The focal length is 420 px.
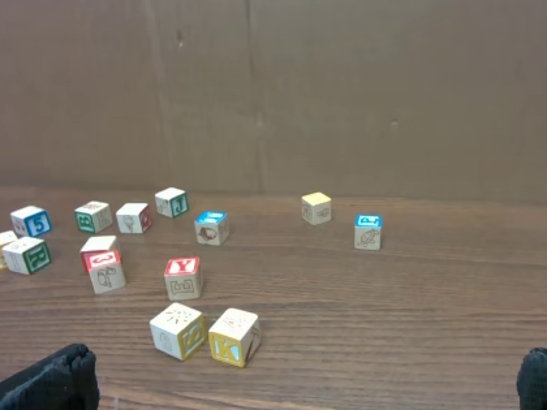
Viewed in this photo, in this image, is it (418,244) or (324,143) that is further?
(324,143)

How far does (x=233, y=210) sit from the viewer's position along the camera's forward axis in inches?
23.96

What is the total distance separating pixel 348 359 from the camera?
1.089 ft

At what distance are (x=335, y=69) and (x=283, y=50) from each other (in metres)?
0.073

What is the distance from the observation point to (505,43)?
1.627 ft

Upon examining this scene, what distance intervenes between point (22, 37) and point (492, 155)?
27.24 inches

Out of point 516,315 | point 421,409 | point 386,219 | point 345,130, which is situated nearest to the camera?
point 421,409

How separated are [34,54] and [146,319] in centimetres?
47.5

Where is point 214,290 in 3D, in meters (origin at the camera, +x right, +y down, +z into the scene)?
(-0.059, 0.087, 0.435)

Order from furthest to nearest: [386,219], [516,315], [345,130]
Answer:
1. [345,130]
2. [386,219]
3. [516,315]

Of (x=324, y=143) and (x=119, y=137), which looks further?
(x=119, y=137)

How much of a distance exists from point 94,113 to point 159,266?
317 mm

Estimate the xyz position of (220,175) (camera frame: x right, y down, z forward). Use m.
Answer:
(-0.079, -0.046, 0.667)

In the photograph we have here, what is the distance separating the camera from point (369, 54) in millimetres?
539

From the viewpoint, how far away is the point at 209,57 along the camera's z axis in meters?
0.592

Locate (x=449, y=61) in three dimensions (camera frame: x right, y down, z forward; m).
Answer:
(0.225, -0.183, 0.520)

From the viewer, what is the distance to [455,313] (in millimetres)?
370

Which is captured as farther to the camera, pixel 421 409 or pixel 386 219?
pixel 386 219

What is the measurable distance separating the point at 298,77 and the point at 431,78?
175mm

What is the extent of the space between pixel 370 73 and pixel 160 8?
0.951ft

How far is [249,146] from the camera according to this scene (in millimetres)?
635

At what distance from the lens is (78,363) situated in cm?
8.9

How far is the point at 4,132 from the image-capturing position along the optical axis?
2.419 feet
